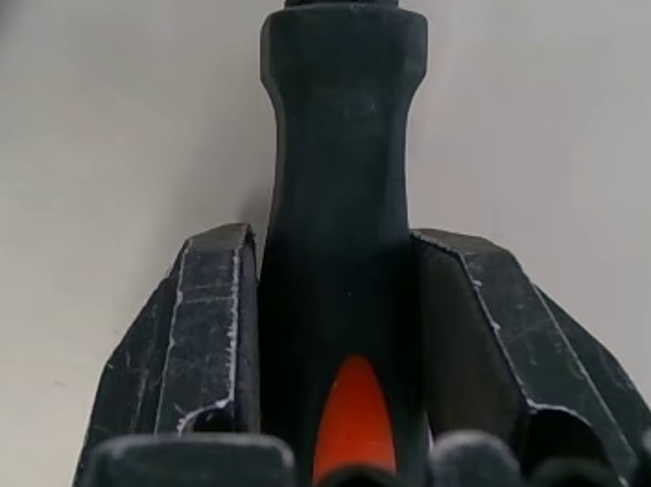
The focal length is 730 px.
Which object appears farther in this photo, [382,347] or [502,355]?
[382,347]

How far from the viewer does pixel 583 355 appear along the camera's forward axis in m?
0.07

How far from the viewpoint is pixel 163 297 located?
0.07 meters

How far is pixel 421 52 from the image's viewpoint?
0.10m

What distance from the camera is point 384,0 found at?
3.77 inches

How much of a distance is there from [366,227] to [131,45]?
4.6 centimetres

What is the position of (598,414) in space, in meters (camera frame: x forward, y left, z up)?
(0.065, -0.024, -0.015)

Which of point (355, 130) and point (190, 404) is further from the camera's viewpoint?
point (355, 130)

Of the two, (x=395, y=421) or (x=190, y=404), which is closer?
(x=190, y=404)

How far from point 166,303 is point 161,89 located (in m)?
0.05

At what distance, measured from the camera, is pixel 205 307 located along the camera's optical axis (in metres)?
0.07

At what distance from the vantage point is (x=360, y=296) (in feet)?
0.31

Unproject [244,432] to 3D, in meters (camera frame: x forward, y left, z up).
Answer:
(0.064, 0.007, -0.016)

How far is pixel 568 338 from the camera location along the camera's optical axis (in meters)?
0.07

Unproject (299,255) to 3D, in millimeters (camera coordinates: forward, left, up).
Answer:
(95, 3, -2)

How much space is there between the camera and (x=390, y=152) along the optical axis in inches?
3.76

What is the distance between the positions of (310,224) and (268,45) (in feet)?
0.08

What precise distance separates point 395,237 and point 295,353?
0.78 inches

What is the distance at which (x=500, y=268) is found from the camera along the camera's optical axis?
0.08m
